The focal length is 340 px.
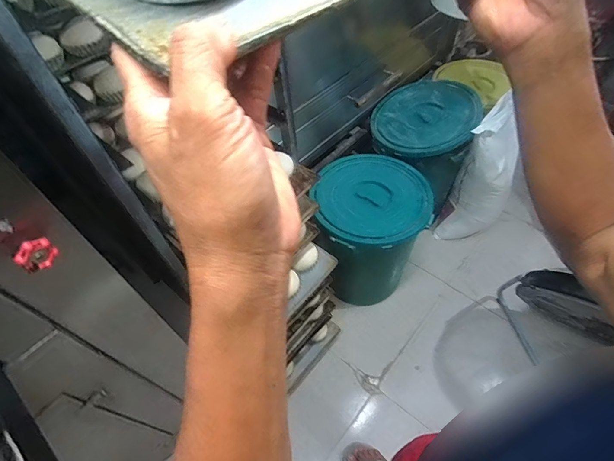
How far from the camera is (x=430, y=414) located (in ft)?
4.06

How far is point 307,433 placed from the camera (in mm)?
1186

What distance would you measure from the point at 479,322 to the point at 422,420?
47.8cm

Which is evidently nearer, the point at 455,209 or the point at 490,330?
the point at 490,330

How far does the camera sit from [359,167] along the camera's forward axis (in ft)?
4.27

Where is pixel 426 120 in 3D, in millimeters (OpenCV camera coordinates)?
(480, -438, 1380)

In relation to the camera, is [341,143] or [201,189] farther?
[341,143]

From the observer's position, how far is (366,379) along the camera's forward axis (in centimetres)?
131.6

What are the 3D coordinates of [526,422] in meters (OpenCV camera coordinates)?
(0.806, 0.705, 1.194)

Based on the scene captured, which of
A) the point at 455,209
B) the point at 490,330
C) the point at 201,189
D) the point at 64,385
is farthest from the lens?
the point at 455,209

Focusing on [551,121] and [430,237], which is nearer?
[551,121]

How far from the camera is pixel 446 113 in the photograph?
1341mm

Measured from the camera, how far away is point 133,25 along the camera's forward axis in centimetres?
18.7

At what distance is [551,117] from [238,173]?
0.971 feet

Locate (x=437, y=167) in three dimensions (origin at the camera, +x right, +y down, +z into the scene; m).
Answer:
(0.546, -0.260, 1.425)

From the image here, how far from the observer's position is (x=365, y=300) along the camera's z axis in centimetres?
146.6

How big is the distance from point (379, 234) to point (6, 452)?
96.6 centimetres

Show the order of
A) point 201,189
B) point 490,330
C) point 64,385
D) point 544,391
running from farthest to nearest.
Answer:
point 490,330 > point 544,391 > point 64,385 > point 201,189

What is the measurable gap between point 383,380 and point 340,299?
0.36m

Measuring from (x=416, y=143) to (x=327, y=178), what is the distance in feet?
1.27

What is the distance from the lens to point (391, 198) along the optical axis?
1.23m

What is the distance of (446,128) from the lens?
1.30 meters

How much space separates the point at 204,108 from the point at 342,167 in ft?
3.89
